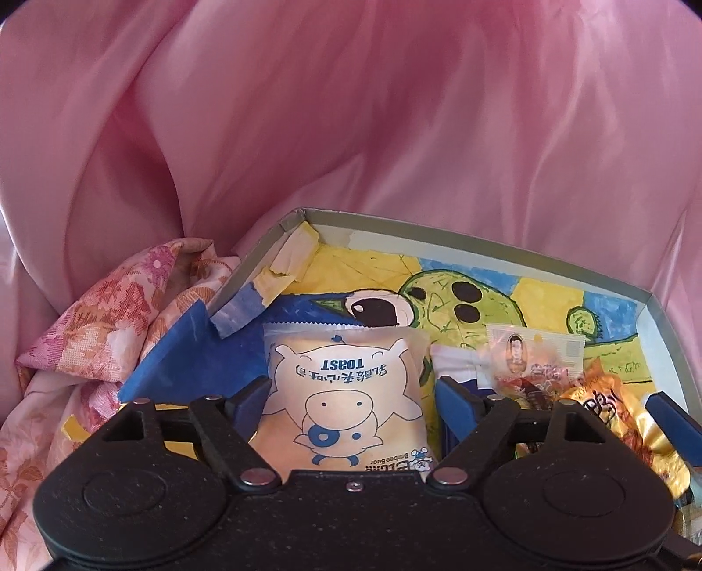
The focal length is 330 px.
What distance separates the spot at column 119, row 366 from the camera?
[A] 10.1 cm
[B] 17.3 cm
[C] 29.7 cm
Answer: B
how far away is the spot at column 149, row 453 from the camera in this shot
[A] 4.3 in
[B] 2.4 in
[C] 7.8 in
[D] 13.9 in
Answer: B
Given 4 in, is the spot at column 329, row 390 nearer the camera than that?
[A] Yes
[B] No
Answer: B
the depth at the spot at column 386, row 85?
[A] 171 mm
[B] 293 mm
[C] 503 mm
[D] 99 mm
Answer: B
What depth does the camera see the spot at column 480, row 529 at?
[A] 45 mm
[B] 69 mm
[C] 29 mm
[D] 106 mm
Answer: A
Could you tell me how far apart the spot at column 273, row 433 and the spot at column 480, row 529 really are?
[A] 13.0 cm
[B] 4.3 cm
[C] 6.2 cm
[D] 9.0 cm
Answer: D
